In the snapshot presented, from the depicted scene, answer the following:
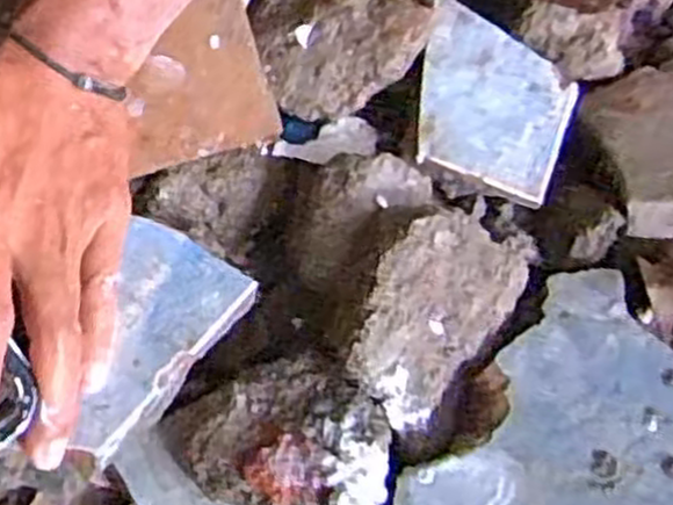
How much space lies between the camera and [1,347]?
0.314 metres

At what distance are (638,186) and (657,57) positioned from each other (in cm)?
7.8

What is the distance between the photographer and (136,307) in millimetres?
367

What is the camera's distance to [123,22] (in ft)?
1.138

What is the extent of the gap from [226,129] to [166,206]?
0.143ft

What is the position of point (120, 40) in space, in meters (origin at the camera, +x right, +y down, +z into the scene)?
(-0.086, -0.085, 0.353)

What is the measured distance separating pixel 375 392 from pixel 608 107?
168 mm

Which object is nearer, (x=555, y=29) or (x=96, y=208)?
(x=96, y=208)

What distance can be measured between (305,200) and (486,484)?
136mm

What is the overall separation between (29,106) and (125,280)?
8.2 cm

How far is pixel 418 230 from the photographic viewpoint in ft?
1.234

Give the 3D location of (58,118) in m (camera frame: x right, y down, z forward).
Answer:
(-0.109, -0.053, 0.346)

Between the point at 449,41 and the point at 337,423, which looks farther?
the point at 449,41

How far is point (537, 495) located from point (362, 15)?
8.11 inches

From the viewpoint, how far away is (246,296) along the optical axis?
37.1cm

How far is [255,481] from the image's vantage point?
0.358 metres

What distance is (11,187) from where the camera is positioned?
0.326 metres

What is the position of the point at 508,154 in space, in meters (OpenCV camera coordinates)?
(0.072, -0.042, 0.411)

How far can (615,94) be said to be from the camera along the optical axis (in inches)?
17.09

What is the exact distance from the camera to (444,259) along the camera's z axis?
1.245ft
